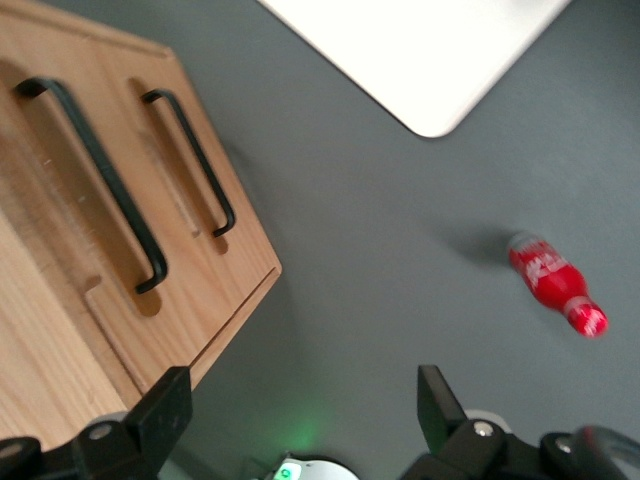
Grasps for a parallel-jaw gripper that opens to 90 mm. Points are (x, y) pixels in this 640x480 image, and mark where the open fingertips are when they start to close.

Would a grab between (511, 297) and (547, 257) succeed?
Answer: No

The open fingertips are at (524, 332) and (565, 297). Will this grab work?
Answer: No

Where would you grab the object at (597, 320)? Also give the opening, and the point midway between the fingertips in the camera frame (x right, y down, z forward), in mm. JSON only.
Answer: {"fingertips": [[556, 331], [595, 283]], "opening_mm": 59, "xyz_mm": [244, 66, 372]}

